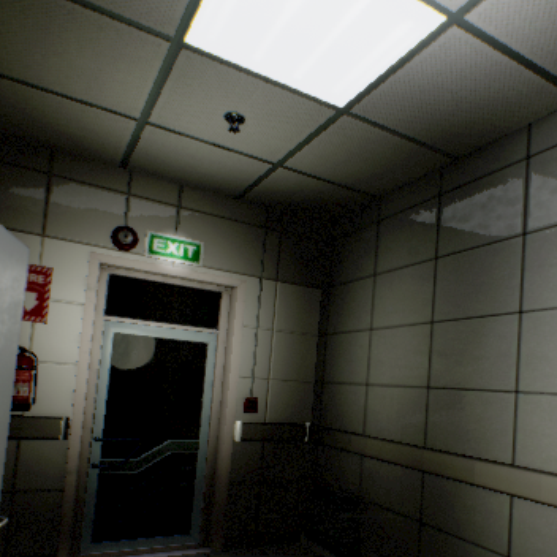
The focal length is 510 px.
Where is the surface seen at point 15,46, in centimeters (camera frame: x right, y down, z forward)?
(-138, -121, 326)

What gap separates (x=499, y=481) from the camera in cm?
272

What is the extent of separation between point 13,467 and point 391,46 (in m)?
3.92

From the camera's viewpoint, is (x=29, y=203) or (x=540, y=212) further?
(x=29, y=203)

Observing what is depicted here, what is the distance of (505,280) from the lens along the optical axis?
3.06 meters

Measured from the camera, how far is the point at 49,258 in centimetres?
444

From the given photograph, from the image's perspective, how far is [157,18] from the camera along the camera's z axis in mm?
2813

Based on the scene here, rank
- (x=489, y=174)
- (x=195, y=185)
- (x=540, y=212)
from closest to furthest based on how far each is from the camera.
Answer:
(x=540, y=212) < (x=489, y=174) < (x=195, y=185)

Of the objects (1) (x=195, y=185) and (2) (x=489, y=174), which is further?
(1) (x=195, y=185)

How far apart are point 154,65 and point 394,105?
1.39m

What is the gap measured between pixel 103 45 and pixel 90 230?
71.8 inches

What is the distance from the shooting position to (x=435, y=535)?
10.4 ft

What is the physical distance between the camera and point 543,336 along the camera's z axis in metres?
2.71

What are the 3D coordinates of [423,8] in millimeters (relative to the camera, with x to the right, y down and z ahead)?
(675, -1193, 2417)

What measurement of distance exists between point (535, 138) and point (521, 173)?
21 centimetres

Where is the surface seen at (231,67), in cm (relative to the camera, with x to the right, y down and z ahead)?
(-22, -114, 311)

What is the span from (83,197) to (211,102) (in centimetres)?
169

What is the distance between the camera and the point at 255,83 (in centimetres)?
320

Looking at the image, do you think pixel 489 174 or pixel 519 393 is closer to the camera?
pixel 519 393

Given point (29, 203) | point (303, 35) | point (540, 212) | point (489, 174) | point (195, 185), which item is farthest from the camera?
point (195, 185)

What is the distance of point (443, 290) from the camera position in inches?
141

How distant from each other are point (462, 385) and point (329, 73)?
207 centimetres

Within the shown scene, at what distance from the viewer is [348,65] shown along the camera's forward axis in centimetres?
290
